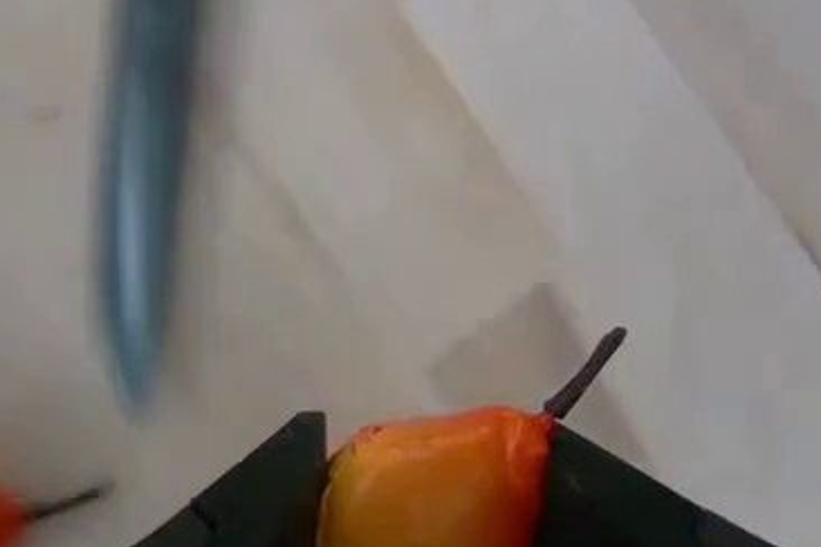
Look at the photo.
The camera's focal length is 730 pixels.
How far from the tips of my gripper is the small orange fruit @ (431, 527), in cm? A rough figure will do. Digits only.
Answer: 2
